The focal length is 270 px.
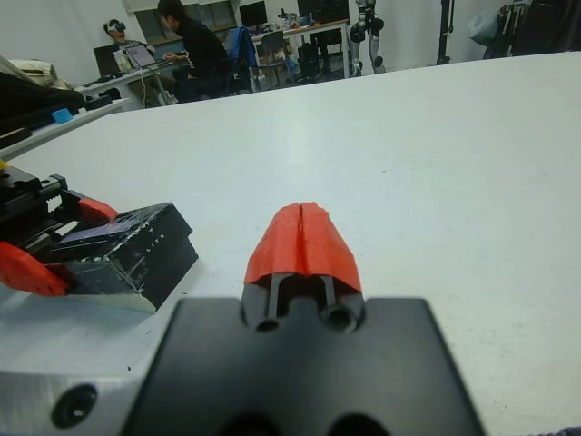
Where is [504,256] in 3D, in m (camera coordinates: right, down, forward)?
(0.111, 0.012, 0.146)

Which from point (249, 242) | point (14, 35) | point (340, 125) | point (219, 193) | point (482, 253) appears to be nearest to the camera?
point (482, 253)

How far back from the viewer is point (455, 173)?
0.710 feet

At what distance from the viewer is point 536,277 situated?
13.3 centimetres

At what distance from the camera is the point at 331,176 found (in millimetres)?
251

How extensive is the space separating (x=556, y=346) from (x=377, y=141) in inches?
9.24

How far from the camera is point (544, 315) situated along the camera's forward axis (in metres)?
0.117

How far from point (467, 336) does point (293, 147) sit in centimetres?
26.8

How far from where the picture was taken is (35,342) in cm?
15.8

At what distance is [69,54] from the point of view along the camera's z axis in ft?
7.395

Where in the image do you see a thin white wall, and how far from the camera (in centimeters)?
(134, 302), 15.9 centimeters

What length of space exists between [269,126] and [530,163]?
317 millimetres

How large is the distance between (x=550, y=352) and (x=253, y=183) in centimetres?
24.5

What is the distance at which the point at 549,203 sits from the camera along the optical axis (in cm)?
16.9

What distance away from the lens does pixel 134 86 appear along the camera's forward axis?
235.0 cm

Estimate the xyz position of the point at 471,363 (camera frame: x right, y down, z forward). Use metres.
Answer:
(0.070, 0.052, 0.109)

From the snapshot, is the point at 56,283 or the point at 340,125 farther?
the point at 340,125

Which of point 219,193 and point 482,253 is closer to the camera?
point 482,253
